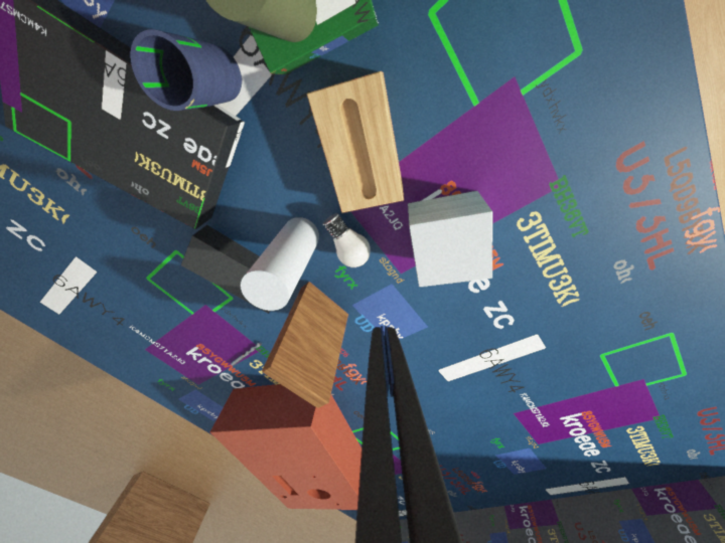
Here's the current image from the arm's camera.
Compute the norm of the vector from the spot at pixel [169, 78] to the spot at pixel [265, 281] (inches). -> approximately 4.7 in
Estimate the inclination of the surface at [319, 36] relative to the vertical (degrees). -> approximately 90°
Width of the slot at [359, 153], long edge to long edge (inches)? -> approximately 0.4 in
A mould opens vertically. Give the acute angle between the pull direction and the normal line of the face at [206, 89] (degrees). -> approximately 90°
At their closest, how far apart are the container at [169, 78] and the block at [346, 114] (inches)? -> approximately 1.8 in
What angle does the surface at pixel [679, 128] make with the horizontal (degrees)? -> approximately 0°
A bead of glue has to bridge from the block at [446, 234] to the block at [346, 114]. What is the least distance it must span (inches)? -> approximately 0.5 in
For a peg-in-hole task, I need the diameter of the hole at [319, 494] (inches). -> approximately 1.2 in
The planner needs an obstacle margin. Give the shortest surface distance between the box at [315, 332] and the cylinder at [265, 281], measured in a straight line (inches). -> approximately 1.2 in
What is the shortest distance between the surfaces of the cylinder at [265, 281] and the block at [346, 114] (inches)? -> approximately 1.3 in
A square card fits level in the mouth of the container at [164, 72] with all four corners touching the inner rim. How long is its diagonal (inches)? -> approximately 1.1 in
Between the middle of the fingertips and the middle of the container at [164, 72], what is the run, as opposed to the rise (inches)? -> approximately 5.7 in
